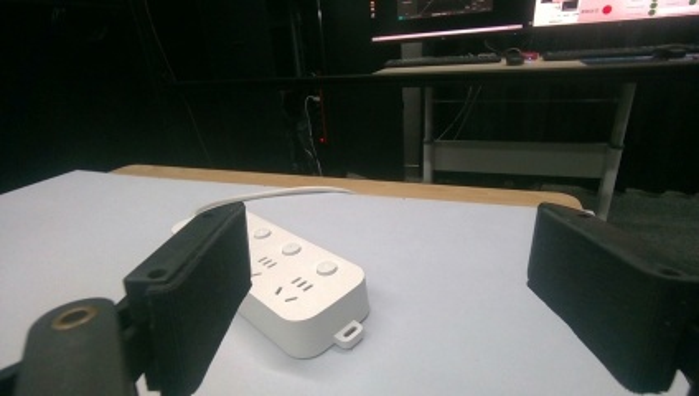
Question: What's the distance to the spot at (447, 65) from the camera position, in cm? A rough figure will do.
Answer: about 133 cm

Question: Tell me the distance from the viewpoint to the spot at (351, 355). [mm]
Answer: about 220 mm

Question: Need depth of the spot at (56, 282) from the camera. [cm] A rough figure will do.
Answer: about 31 cm

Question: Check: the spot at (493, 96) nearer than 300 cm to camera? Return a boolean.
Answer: true

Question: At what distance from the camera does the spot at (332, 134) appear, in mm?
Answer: about 2189 mm

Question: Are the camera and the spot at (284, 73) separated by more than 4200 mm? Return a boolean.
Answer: false

